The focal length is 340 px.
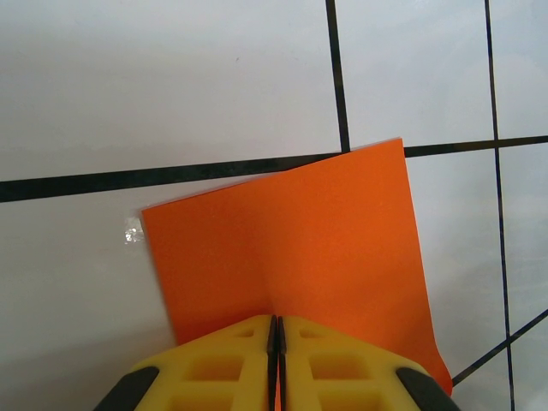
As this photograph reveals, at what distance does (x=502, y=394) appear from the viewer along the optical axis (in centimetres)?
16.8

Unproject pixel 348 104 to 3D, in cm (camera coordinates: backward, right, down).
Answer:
(-11.1, 2.5, -3.4)

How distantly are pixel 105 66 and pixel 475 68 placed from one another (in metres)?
0.154

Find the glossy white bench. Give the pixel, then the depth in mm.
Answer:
(171, 86), 81 mm

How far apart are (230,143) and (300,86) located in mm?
29

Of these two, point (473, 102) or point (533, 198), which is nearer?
point (473, 102)

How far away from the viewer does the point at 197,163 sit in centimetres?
8.4

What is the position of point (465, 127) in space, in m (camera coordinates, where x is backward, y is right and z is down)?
(-0.147, 0.085, -0.035)

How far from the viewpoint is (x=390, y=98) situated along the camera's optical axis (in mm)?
121

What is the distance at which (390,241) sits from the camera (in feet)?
0.399

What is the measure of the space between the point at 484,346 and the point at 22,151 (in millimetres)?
191

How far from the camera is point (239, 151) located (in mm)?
90

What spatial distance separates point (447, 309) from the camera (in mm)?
142

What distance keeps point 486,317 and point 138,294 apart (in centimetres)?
15.9

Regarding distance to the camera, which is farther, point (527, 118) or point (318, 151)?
point (527, 118)

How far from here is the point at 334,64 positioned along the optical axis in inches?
4.22

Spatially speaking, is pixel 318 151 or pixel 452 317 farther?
pixel 452 317

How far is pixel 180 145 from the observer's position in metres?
0.082
